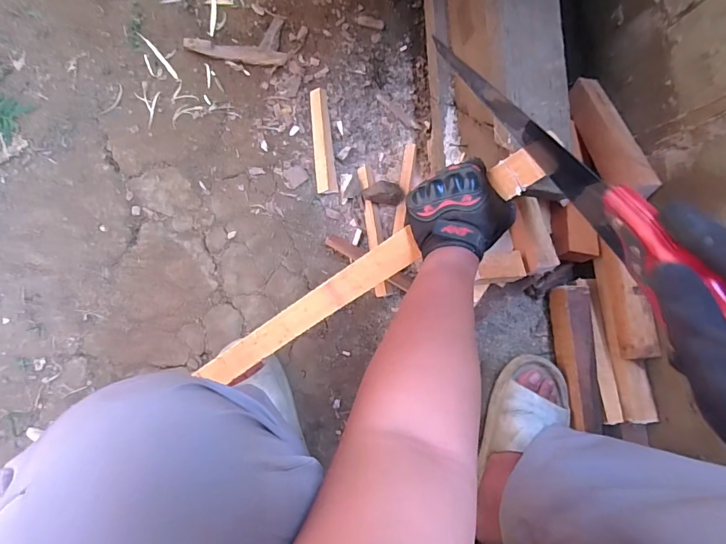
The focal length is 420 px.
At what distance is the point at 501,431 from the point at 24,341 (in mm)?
760

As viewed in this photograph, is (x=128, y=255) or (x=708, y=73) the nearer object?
(x=708, y=73)

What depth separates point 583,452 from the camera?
0.550m

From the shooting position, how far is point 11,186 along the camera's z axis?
0.696 m

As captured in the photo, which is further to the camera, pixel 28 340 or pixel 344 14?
pixel 344 14

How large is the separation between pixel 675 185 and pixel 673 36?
8.05 inches

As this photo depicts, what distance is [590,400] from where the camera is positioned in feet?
2.128

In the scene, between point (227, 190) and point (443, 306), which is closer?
point (443, 306)

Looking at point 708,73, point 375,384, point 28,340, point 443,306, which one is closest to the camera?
point 375,384

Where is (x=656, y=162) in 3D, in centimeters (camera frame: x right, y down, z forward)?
(43.2, -16.1, 61.8)

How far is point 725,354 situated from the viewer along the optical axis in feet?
0.753

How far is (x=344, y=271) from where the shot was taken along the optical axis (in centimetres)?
53.3

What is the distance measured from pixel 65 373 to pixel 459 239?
0.650 m

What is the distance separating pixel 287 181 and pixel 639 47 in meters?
0.585

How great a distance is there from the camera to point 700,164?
548mm

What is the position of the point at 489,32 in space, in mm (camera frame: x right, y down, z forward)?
(165, -313, 548)

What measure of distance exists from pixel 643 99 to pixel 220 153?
2.219 ft

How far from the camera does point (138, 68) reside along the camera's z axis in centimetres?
72.0

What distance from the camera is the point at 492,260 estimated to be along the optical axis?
0.624 m

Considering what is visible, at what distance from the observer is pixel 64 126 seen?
70.5 cm

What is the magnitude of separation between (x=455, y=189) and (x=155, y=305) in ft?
1.691

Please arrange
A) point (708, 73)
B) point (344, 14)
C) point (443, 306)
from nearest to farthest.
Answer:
point (443, 306) < point (708, 73) < point (344, 14)

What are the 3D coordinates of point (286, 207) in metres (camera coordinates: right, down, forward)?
(-0.129, -0.109, 0.711)
